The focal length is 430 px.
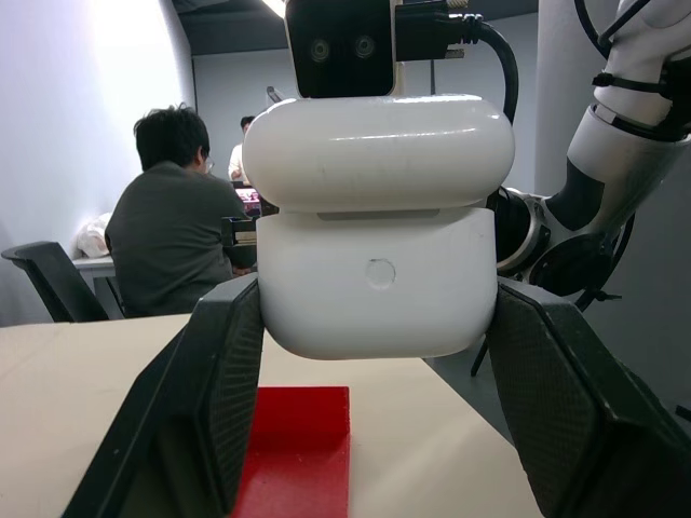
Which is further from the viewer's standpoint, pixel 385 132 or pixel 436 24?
pixel 436 24

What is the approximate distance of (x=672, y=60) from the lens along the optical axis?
249mm

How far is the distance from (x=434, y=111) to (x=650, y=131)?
0.891ft

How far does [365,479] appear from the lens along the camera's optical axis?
0.268 metres

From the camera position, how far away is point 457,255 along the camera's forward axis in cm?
8.4

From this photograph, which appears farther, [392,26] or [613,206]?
[613,206]

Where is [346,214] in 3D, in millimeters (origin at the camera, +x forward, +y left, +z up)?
(85, 0, 9)

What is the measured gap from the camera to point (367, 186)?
78mm

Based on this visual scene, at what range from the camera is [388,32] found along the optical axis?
144 millimetres

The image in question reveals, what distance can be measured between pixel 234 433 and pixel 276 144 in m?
0.050

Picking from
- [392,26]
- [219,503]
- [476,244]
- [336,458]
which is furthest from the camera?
[336,458]

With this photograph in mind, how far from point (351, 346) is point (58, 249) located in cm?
105.4

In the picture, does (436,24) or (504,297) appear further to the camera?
(436,24)

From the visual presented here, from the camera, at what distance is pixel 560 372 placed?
0.064 meters

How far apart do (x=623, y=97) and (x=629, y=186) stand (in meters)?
0.062

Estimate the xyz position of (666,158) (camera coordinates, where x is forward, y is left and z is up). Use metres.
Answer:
(0.282, -0.216, 0.069)

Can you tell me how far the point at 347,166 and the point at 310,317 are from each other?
3.1 cm

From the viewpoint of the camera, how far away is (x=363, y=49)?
0.148 metres

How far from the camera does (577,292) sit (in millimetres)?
341

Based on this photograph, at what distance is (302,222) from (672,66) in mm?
284

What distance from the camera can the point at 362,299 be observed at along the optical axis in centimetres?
8.5

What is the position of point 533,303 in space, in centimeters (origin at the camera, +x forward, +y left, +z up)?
(7.8, -3.5, -0.8)

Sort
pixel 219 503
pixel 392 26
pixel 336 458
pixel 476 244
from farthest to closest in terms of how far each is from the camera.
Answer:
pixel 336 458
pixel 392 26
pixel 476 244
pixel 219 503
